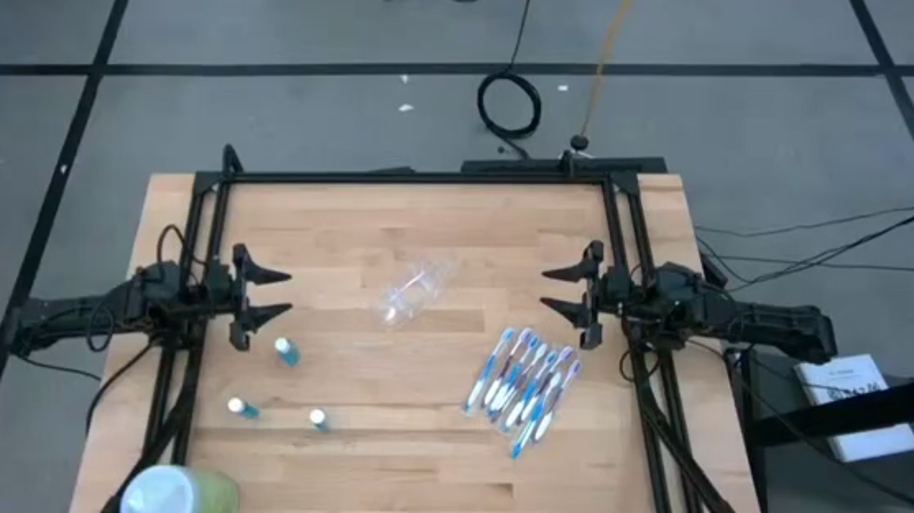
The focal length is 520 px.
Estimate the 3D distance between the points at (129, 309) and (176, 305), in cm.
9.1
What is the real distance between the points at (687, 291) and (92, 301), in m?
0.945
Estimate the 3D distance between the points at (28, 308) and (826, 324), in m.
1.340
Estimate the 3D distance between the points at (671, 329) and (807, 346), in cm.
21.9
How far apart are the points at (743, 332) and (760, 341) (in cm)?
4.2
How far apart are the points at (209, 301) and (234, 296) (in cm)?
4.6
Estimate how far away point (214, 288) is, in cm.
80.5
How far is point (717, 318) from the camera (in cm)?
85.6
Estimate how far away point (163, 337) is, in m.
0.909
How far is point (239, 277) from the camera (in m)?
0.897
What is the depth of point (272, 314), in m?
0.873
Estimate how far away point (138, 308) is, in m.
0.846
